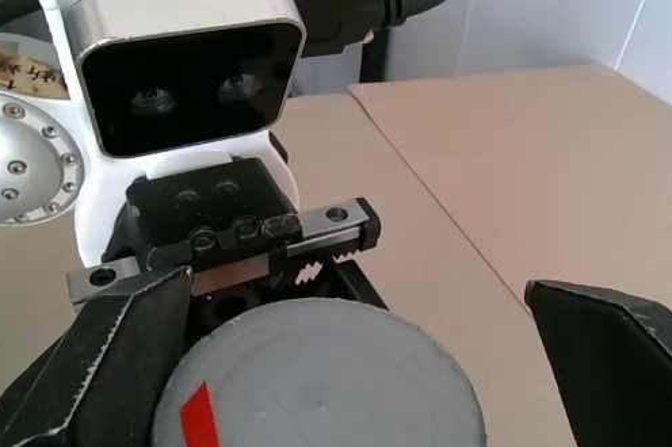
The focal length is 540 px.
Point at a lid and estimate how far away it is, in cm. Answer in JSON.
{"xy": [323, 423], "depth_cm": 7.1}
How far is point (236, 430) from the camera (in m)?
0.070
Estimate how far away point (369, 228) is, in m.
0.141
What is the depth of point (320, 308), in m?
0.088
